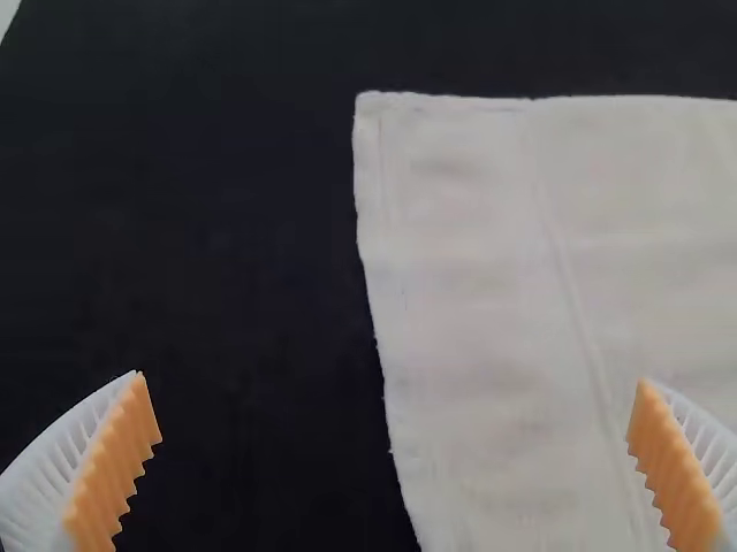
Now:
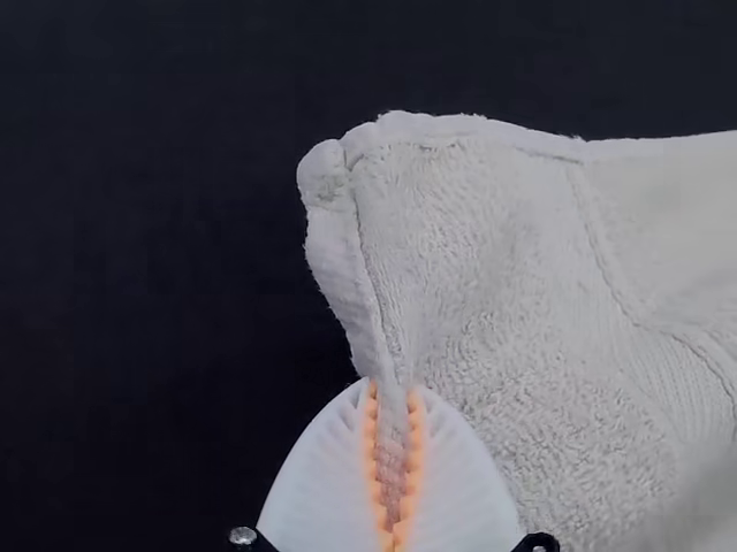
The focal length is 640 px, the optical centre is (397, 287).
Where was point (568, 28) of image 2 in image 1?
[603, 84]
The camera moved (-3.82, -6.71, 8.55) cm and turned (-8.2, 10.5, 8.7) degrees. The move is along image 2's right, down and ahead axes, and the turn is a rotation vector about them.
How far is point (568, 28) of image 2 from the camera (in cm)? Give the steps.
Match in image 1: (603, 84)
Lens distortion: too large to triangulate
Depth ≈ 24.6 cm
